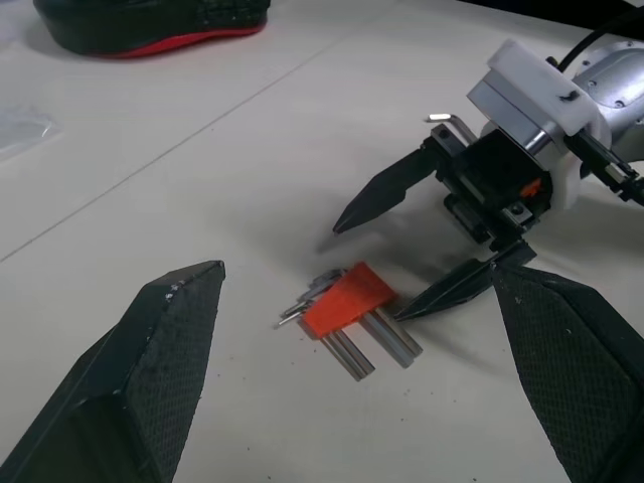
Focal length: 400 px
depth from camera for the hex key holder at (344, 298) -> 22.3 cm.
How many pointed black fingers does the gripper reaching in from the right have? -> It has two pointed black fingers.
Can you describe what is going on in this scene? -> A robotic gripper reaches in from the upper right over a pale tabletop, close to an orange holder with metal hex keys in it. Large dark jaws frame the view from the lower corners. Part of a dark object with a red edge shows at the top left.
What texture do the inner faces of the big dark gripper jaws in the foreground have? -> A fine grid-like texture
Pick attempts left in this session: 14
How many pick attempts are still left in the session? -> 14 pick attempts
